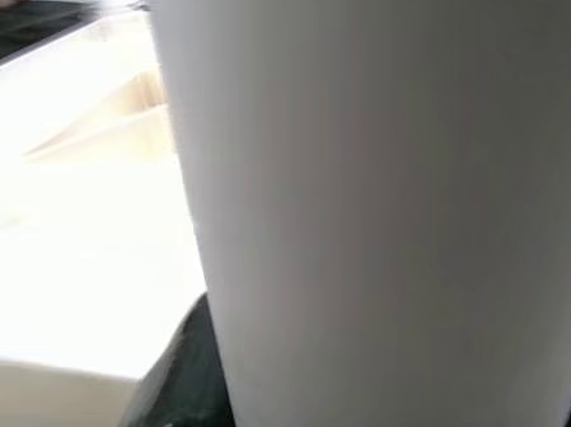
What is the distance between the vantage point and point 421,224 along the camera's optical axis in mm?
47

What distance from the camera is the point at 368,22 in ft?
0.129

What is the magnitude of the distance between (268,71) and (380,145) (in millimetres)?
11

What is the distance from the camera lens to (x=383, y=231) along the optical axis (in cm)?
4.8

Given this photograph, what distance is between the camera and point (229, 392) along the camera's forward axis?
2.27 inches

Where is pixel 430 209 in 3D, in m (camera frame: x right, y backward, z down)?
(0.013, -0.046, 0.000)

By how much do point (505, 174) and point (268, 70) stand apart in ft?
0.073

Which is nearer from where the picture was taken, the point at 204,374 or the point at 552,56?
the point at 552,56

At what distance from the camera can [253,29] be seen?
0.141 ft

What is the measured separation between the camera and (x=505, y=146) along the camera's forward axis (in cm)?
4.2

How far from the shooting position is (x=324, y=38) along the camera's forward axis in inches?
1.61

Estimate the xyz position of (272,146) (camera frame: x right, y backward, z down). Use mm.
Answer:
(-1, -47, -6)

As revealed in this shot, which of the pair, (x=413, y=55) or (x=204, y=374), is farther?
(x=204, y=374)

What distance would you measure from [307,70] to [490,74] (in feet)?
0.048

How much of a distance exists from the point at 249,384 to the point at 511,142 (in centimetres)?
3.5

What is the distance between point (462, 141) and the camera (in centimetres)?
4.3

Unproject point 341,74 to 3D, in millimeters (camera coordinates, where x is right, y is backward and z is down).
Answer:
(5, -42, -11)

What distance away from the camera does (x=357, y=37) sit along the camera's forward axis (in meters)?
0.040

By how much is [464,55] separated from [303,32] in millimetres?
13
